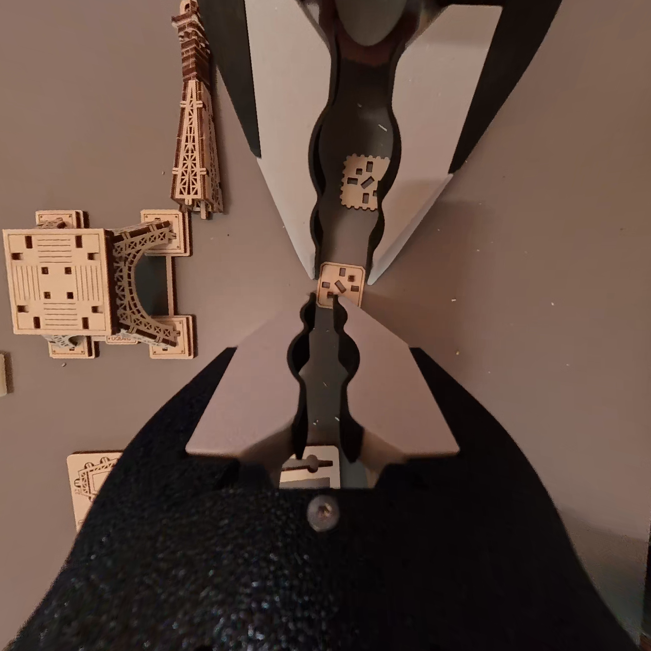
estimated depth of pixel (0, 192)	15.4 cm
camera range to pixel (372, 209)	15.0 cm
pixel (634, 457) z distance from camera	16.1 cm
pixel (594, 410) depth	15.9 cm
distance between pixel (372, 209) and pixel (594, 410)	17.3 cm
